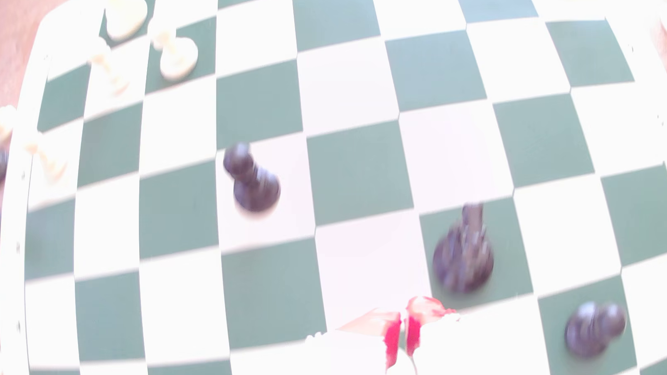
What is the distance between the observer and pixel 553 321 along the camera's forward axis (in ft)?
0.54

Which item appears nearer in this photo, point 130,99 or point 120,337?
point 120,337

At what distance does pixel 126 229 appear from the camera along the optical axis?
0.20 m

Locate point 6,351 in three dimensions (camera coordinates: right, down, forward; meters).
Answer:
(-0.162, 0.078, 0.185)

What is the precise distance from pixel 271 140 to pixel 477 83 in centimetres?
8.7

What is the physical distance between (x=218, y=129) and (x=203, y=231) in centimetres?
4.4

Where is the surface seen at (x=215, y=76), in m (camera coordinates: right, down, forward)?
(-0.053, -0.050, 0.219)

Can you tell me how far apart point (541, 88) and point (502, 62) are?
20 millimetres

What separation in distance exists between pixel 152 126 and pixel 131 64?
4.3cm

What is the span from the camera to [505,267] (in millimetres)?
173

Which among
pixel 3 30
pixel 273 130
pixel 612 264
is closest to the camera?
pixel 612 264

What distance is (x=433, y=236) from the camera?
18.2cm

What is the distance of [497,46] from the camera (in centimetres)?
20.6

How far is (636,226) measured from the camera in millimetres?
171

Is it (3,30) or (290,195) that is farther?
(3,30)

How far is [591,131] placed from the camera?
0.614ft

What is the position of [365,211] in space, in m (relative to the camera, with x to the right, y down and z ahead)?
(0.012, 0.009, 0.188)

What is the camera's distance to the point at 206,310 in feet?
0.60

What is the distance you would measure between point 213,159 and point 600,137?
0.523 feet

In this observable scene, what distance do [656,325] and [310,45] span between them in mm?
187

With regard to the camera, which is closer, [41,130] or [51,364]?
[51,364]

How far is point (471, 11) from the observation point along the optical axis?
0.21 m

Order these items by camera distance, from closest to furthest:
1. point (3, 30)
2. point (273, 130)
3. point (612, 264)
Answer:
point (612, 264) → point (273, 130) → point (3, 30)
